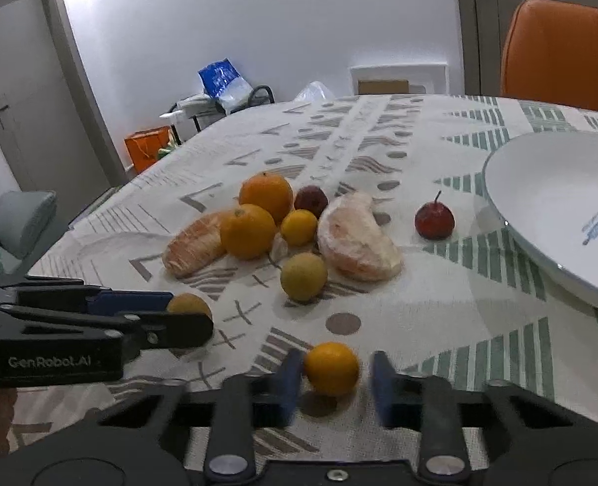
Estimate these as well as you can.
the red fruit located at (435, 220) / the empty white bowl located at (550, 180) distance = 107 millimeters.
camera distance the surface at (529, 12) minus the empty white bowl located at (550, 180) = 258 millimeters.
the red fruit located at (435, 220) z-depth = 220 millimeters.
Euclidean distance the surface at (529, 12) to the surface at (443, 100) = 335 millimeters.
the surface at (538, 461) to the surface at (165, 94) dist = 2570 millimeters.
